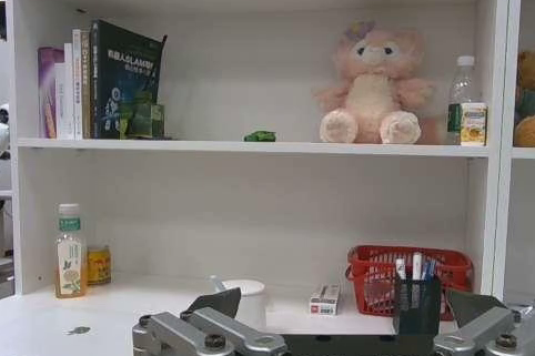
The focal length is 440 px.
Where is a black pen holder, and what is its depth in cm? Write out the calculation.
Pixel: (419, 298)
Edges: (394, 305), (440, 305)
Span in pixels = 440 - 394 = 46 px
Physical span ≈ 8.0 cm
Depth = focal length · physical span / span in pixels = 440 · 8.0 / 46 = 76.5 cm
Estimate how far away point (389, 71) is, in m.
0.894
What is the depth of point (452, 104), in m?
0.856
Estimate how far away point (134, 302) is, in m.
0.947
